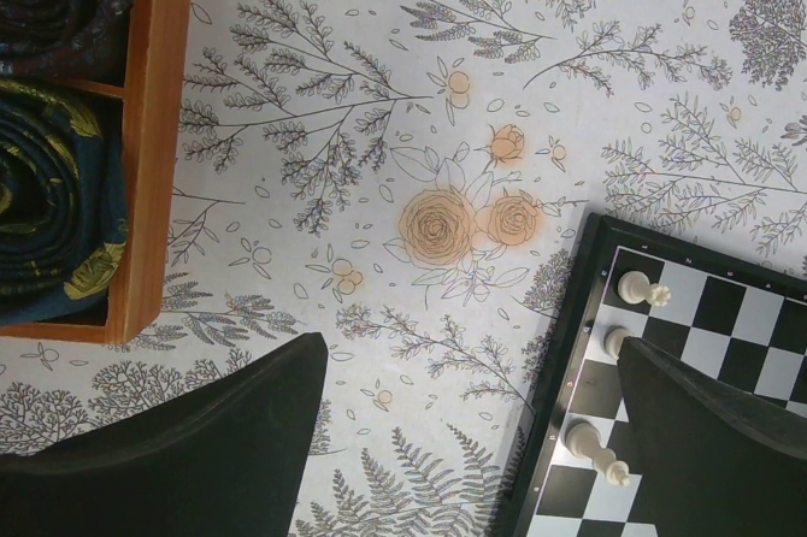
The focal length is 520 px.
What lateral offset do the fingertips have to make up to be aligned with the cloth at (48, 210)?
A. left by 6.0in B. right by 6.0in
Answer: A
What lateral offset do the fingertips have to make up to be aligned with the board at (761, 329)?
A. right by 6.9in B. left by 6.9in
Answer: A
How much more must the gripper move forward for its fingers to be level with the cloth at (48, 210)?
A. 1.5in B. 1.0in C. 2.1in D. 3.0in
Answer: C
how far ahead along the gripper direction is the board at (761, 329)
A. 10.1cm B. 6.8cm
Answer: A
